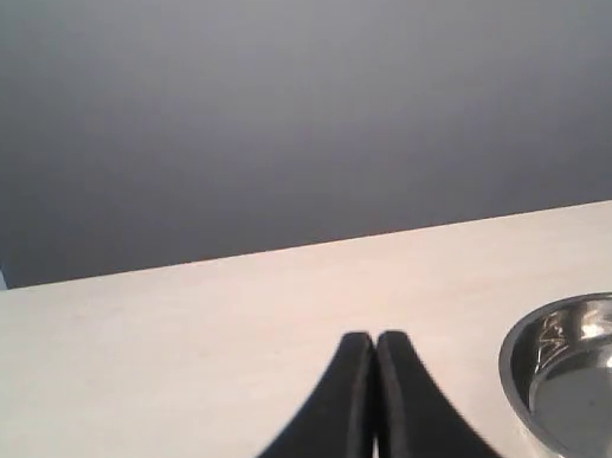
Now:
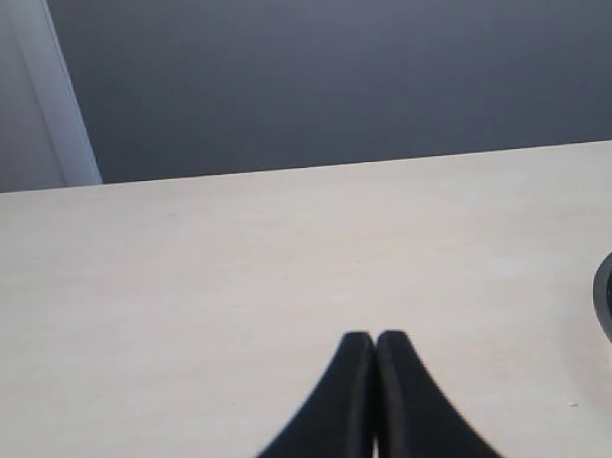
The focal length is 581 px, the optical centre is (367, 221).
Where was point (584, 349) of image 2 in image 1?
[496, 424]
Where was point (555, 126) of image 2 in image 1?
[460, 202]
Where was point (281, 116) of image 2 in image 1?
[193, 207]
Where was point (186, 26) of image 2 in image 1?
[91, 124]
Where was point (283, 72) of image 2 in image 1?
[194, 164]
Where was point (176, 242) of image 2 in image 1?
[80, 348]
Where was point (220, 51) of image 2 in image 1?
[128, 146]
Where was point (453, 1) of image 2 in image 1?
[356, 94]
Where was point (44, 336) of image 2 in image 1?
out of view
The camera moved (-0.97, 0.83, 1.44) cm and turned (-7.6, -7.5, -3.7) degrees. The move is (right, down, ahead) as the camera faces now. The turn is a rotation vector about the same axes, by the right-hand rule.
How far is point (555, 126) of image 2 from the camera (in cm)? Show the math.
Same point in image 1: (460, 202)
Lens distortion: small
With the camera's turn undone = (460, 202) rotated by (7.6, 7.5, 3.7) degrees = (546, 131)
Disparity in x = 546 - 555 = -9 px, too small to triangulate
Depth ≈ 104.3 cm
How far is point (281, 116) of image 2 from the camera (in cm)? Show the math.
Same point in image 1: (193, 207)
Lens distortion: small
With the camera's turn undone = (193, 207) rotated by (7.6, 7.5, 3.7) degrees = (275, 122)
Disparity in x = 275 - 281 = -6 px, too small to triangulate
Depth ≈ 101.5 cm
